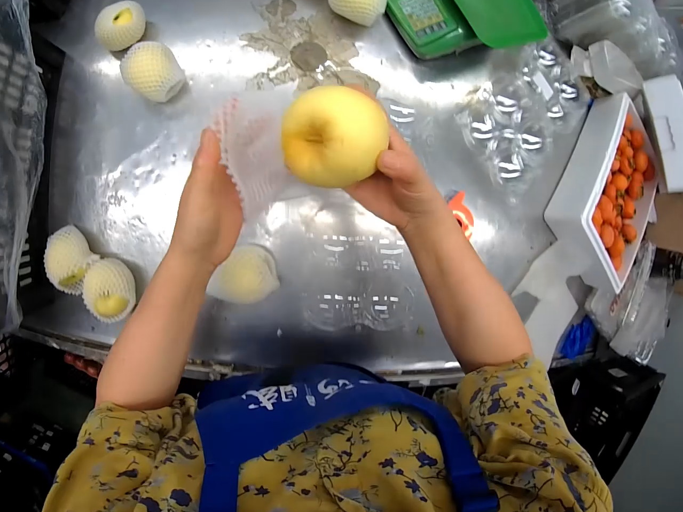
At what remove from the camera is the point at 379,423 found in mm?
247

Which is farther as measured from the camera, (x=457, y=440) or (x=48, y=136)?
(x=48, y=136)

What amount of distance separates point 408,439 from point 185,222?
9.79 inches

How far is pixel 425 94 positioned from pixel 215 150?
44.9 cm

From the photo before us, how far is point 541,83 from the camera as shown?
22.33 inches

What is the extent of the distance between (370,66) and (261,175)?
331mm

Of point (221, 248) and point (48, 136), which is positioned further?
point (48, 136)

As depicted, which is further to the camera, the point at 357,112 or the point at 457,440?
the point at 457,440

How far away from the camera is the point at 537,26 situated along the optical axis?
44.1cm

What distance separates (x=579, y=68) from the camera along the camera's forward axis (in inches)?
22.14

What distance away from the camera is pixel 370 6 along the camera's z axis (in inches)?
16.19

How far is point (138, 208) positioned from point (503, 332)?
0.54 meters

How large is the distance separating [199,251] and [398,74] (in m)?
0.46

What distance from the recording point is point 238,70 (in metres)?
0.45

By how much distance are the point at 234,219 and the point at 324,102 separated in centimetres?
13.2

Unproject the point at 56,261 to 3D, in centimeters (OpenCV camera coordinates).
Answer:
(-41.9, 1.3, 35.3)

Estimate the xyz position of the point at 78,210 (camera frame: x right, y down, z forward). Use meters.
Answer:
(-0.445, -0.074, 0.423)

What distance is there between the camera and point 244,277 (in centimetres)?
43.7

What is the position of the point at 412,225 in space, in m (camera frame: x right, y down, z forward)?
(0.067, -0.028, 0.307)

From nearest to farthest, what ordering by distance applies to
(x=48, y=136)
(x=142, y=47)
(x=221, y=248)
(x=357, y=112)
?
(x=357, y=112) < (x=221, y=248) < (x=142, y=47) < (x=48, y=136)

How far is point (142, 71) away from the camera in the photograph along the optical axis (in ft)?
1.16

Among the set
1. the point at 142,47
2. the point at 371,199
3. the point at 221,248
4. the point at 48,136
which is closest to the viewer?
the point at 221,248

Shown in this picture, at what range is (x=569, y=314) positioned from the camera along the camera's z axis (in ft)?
2.19
